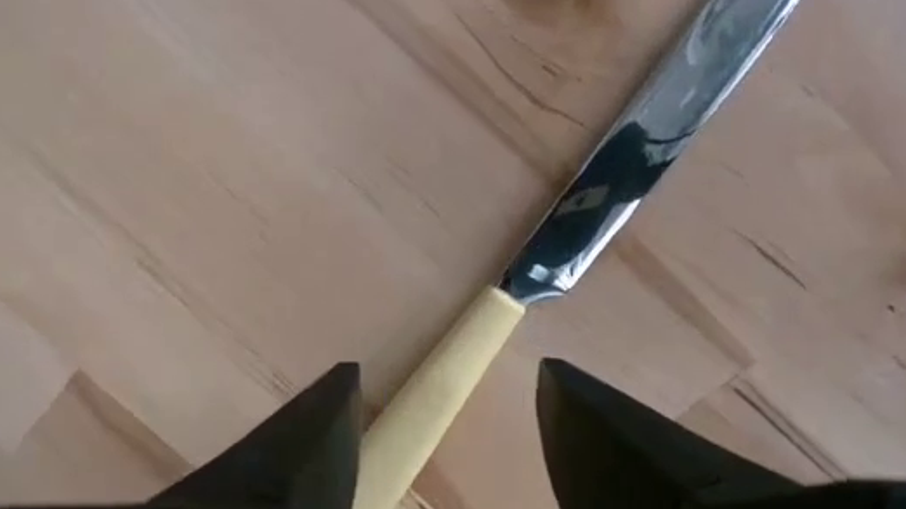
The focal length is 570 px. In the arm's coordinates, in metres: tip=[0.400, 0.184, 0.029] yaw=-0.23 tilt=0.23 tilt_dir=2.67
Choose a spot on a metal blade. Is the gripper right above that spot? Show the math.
Metal blade: at (702, 70)
Where the gripper would land: (463, 326)
Offset right in the picture ≈ 0.046 m
Offset up in the picture ≈ 0.058 m
Picture right, in the arm's axes = (cos(yaw), sin(yaw)) = (cos(-0.23), sin(-0.23)) = (0.974, -0.228)
Picture up, in the arm's axes = (-sin(yaw), cos(yaw)) = (0.228, 0.974)
Move = offset right · picture right + offset up · picture up = 0.046 · (0.974, -0.228) + 0.058 · (0.228, 0.974) = (0.058, 0.046) m
Goal = tip + move = (0.400, 0.184) + (0.058, 0.046) = (0.458, 0.230) m
Length of the move = √(0.058² + 0.046²) = 0.074 m
Lined up (within 0.02 m)? 0.074 ≥ 0.02, so no
